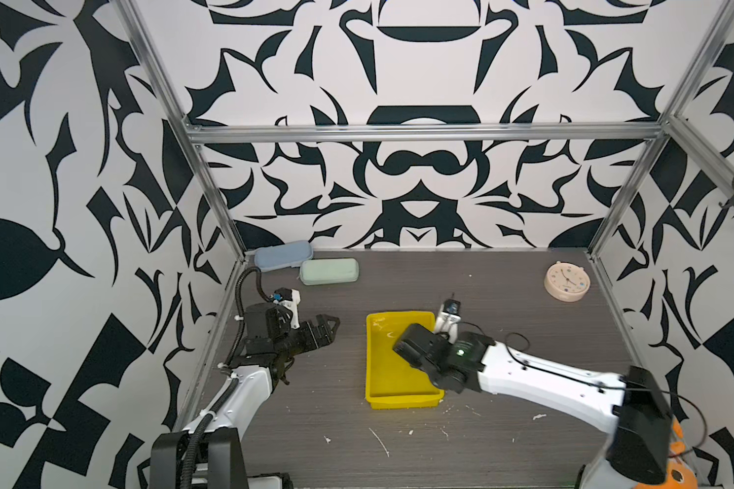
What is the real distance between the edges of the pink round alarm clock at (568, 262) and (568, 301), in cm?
13.4
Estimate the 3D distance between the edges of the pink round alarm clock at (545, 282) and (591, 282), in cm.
14.0
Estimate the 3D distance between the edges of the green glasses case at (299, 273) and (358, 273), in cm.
18.2
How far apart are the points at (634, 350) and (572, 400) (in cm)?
72.4
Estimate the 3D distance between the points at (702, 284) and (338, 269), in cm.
92.0
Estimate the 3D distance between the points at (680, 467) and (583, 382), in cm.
47.4
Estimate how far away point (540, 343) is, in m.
0.63
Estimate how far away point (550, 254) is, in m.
1.25
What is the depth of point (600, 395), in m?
0.46
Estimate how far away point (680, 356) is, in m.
0.90
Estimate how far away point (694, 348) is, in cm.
85.9
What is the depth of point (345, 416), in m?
0.89
